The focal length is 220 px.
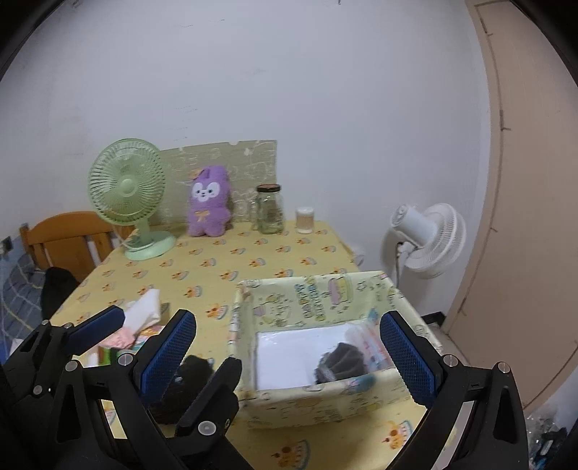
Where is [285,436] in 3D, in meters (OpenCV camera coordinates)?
(-0.001, 0.196, 0.173)

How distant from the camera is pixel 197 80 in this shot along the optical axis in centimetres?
52.8

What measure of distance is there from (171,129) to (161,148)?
0.239ft

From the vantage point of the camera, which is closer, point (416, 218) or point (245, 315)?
point (245, 315)

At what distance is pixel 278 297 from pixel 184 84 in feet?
2.406

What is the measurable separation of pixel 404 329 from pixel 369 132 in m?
0.769

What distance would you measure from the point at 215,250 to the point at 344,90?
0.662 metres

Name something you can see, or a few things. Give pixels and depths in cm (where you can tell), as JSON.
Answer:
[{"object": "clear packet", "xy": [369, 340]}, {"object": "dark grey rolled sock", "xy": [340, 365], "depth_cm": 21.0}, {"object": "black roll", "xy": [192, 369], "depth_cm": 22.1}, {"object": "box", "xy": [325, 297], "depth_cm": 28.5}]

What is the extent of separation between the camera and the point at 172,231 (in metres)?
0.686

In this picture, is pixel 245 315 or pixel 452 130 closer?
pixel 245 315

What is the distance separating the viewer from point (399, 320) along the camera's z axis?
93 mm

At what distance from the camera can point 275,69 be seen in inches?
21.57

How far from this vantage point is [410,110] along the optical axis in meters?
0.630

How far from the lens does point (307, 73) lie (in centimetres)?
56.3

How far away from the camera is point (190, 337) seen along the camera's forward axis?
0.098 meters

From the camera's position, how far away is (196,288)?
16.35 inches

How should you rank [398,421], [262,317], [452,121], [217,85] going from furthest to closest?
[452,121] > [217,85] > [262,317] > [398,421]

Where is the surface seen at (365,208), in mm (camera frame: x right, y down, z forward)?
(293, -154, 790)
